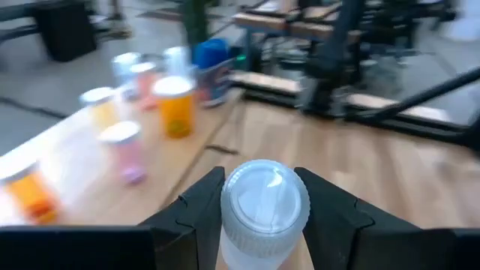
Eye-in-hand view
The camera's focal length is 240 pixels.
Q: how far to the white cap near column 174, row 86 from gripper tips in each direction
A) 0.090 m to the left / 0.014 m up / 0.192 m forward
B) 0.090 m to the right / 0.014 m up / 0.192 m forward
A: A) 0.090 m to the left / 0.014 m up / 0.192 m forward
